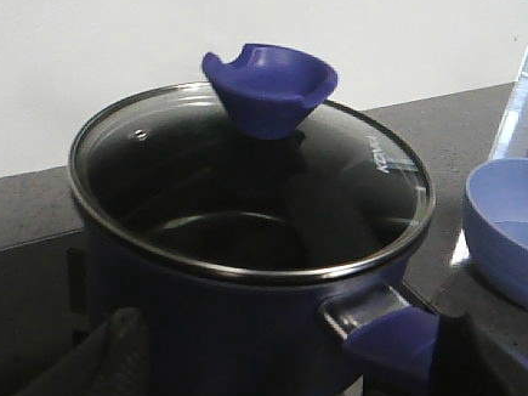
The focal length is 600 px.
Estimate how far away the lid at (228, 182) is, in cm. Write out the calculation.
Actual size ≈ 15.7 cm
Endpoints: (70, 158), (430, 214)
Size in pixels = √((430 - 70)² + (214 - 158)²) = 364 px
Depth = focal length × actual size / size in pixels = 600 × 15.7 / 364 = 25.9 cm
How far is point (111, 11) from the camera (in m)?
0.473
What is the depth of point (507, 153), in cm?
64.7
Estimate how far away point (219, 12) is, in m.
0.527
